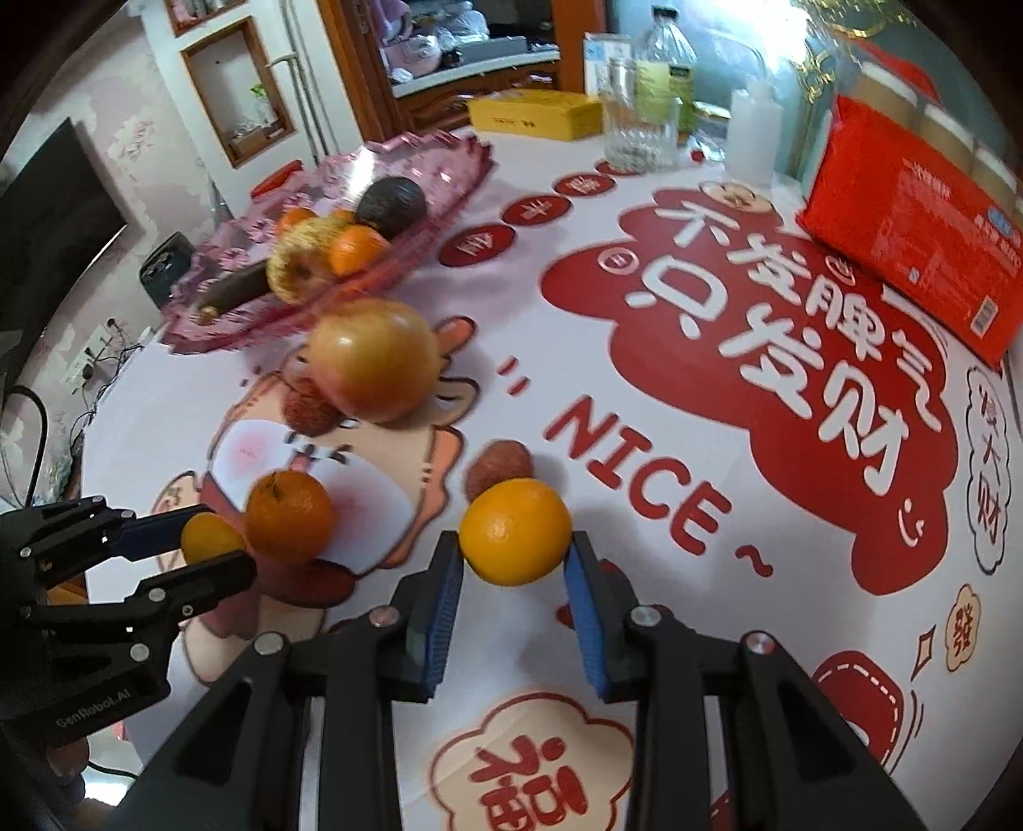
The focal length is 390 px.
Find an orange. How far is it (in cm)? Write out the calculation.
Pixel: (516, 529)
Opposite edges: (469, 563), (562, 501)
Size in pixels = sqrt((562 - 469)^2 + (563 - 501)^2) = 112 px
Physical size: about 3.3 cm
Distance from the camera = focal length * physical size / size in pixels = 390 * 3.3 / 112 = 11.5 cm
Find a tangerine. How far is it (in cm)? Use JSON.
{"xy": [360, 243], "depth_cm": 18.8}
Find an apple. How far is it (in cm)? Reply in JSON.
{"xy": [374, 356], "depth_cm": 15.5}
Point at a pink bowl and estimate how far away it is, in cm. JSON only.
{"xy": [449, 165], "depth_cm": 25.6}
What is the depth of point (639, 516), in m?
0.16
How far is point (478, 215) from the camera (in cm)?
29.2
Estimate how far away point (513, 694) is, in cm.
13.1
